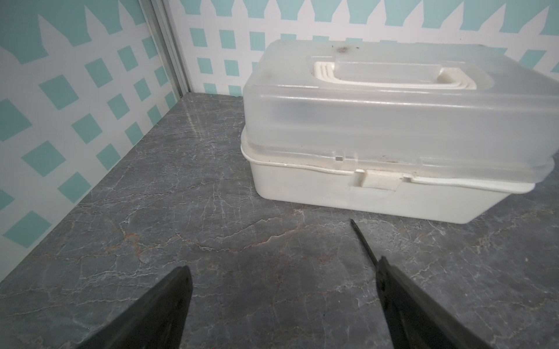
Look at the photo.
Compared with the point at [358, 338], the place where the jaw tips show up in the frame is higher.
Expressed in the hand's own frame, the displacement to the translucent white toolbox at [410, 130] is 99 mm to the right, 46 mm up and 85 mm forward.
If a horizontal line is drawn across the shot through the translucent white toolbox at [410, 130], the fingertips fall below it.
